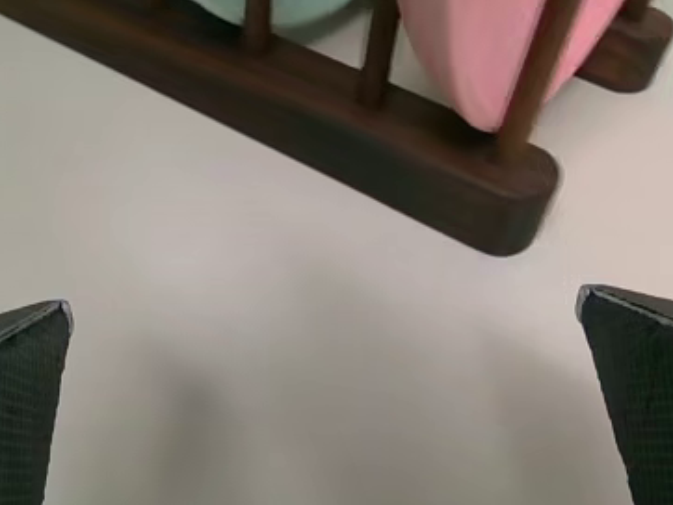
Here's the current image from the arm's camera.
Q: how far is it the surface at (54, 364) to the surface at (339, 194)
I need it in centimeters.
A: approx. 11.5 cm
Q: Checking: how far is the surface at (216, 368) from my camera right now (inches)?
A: approx. 5.9 in
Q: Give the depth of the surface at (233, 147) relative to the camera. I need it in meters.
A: approx. 0.206 m
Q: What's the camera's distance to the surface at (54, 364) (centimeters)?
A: approx. 9.3 cm
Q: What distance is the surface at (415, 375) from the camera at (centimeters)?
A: approx. 15.5 cm
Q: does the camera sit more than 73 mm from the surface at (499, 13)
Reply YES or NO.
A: YES
